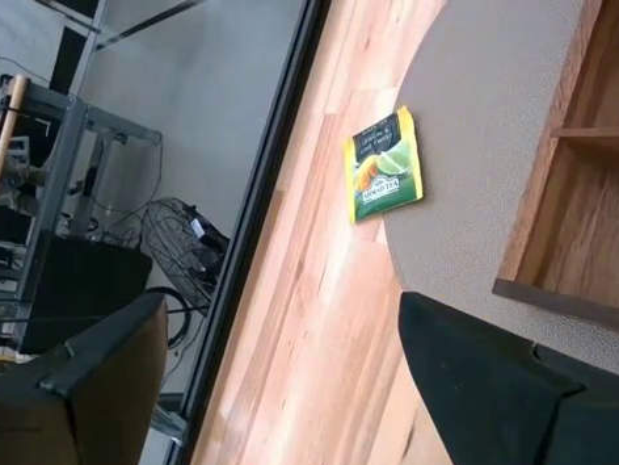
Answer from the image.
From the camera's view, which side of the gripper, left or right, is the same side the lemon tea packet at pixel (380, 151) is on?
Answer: right
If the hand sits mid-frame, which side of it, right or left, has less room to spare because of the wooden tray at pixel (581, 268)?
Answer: right
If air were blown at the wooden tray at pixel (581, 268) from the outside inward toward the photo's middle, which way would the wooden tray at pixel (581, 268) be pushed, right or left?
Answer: left
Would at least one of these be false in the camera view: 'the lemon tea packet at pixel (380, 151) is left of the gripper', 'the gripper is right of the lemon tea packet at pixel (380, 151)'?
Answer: yes
